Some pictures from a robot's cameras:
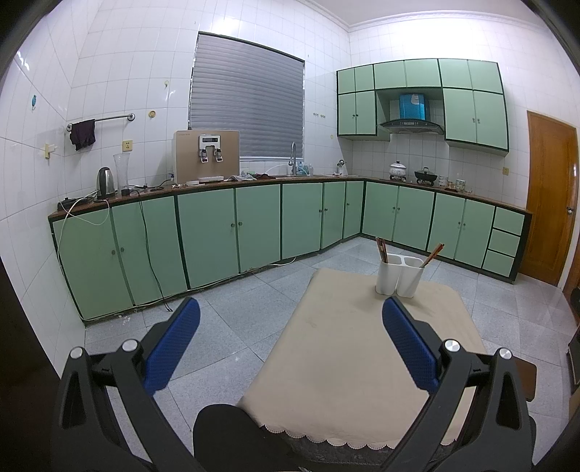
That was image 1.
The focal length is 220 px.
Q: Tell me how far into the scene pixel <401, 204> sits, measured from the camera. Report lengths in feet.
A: 7.8 ft
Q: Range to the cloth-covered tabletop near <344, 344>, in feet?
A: 1.6 ft
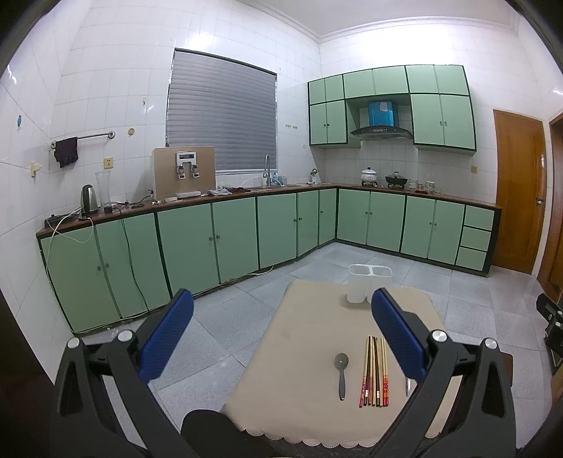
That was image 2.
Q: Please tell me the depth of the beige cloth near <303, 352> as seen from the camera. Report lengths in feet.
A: 1.7 ft
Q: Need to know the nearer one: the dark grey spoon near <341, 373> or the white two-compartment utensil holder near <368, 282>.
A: the dark grey spoon
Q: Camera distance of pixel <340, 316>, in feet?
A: 2.1 ft
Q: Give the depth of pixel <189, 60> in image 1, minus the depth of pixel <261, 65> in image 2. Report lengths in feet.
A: -2.5 ft
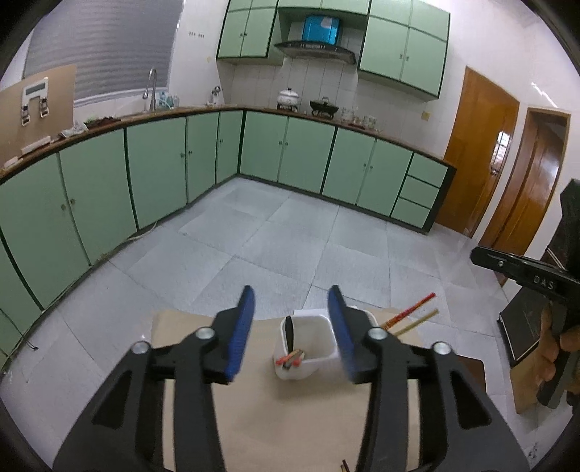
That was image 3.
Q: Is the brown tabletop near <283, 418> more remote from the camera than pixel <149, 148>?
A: no
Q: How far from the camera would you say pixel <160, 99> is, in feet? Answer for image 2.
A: 4.8 ft
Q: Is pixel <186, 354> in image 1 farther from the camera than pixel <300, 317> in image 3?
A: yes
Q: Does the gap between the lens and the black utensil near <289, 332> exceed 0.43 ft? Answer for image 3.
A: yes
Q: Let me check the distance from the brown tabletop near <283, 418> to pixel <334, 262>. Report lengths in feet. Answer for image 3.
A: 4.0 ft
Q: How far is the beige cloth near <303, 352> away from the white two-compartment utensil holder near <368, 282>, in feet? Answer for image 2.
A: 1.1 ft
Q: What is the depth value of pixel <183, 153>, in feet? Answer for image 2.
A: 5.0 ft
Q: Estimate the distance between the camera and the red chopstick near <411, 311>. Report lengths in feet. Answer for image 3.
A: 0.9 ft
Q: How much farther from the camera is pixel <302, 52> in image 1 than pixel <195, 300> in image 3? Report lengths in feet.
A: 3.8 ft
